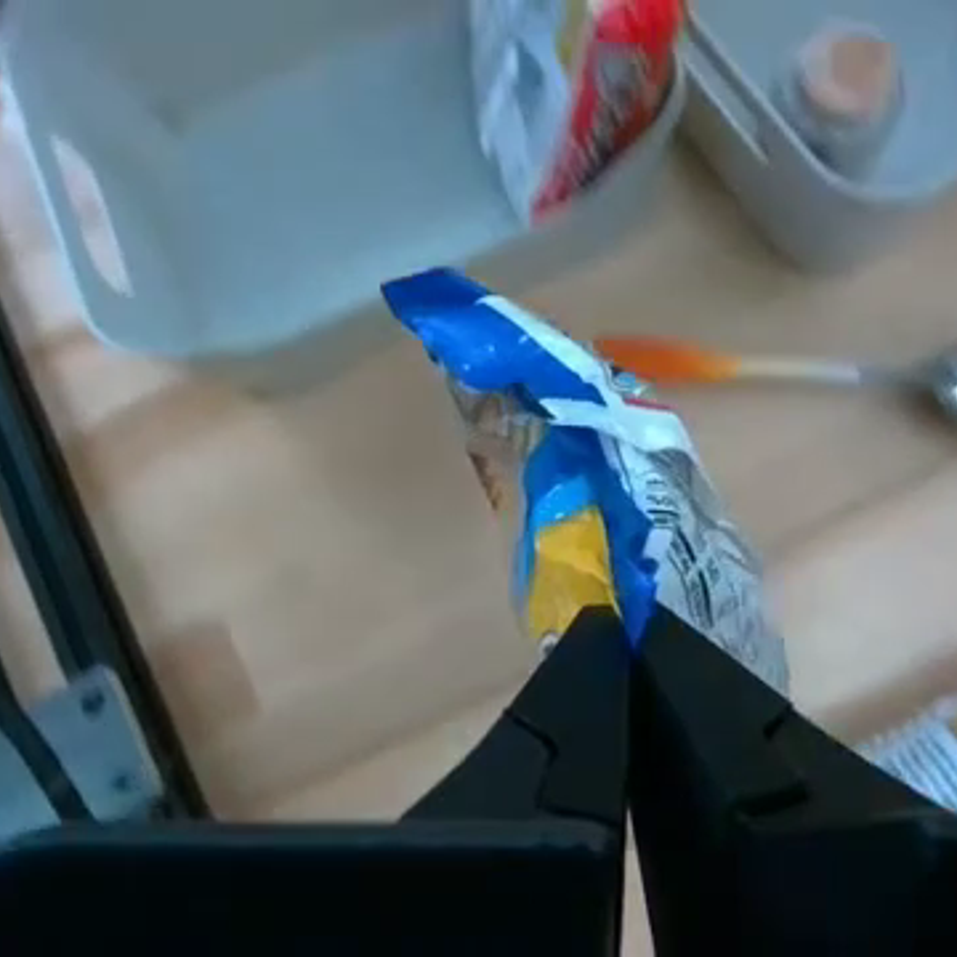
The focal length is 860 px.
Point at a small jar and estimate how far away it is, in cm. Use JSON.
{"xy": [838, 89], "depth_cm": 25.9}
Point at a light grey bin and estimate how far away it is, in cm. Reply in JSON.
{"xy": [833, 216], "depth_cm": 27.5}
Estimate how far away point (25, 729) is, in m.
0.295
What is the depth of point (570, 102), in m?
0.237
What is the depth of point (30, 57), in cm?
28.6
